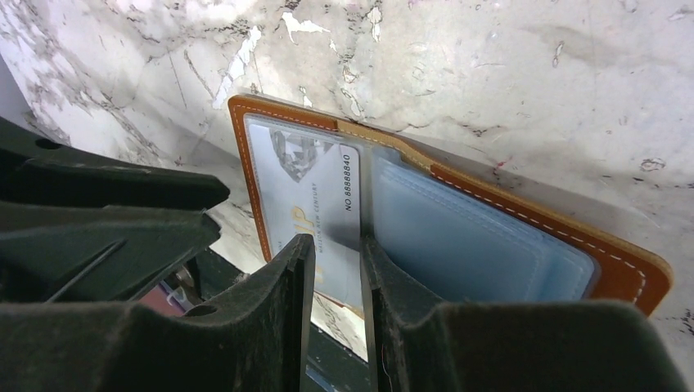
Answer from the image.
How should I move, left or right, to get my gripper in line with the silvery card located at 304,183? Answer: Left
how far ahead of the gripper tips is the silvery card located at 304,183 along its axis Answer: Roughly 1.9 centimetres
